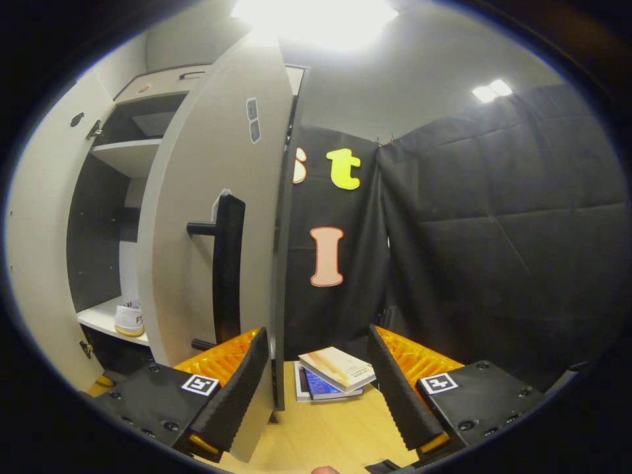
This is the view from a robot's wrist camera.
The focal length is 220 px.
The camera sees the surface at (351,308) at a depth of 1.005m.
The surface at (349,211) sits 1.064m from the camera.
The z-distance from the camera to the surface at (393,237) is 0.995m.
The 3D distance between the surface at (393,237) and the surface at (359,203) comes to 0.272m.
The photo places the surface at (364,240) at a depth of 1.053m.
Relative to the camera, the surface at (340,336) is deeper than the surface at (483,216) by 0.444m.
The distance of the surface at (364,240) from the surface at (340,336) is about 0.584m.
